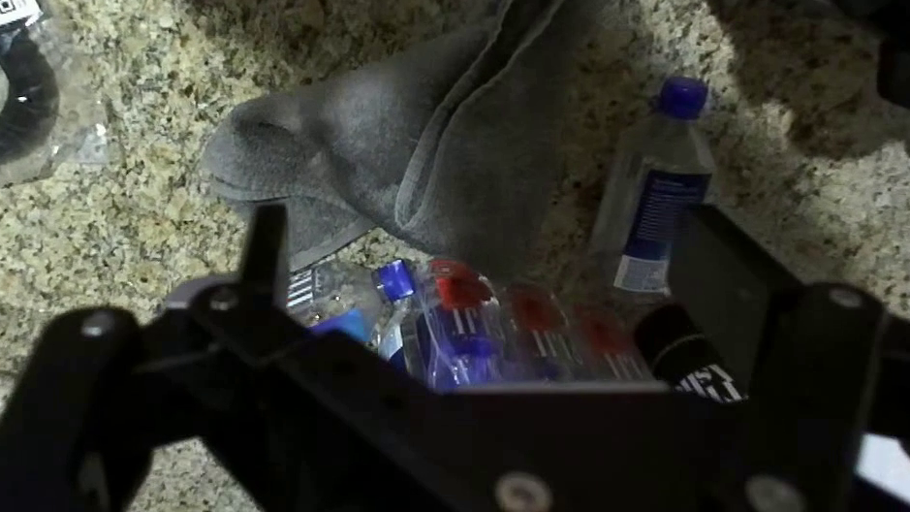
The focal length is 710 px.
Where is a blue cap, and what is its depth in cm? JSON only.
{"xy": [681, 98], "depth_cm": 50.3}
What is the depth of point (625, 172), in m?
0.543
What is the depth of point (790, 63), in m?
0.543
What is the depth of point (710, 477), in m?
0.074
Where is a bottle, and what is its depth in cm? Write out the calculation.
Position in the image: (664, 161)
Edge pixels: (620, 299), (691, 79)
Apparent span = √((691 - 620)² + (299 - 79)²) = 231 px
True span ≈ 17.9 cm
Depth = focal length · true span / apparent span = 710 · 17.9 / 231 = 55.0 cm
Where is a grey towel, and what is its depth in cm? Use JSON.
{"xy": [406, 146], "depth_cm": 47.2}
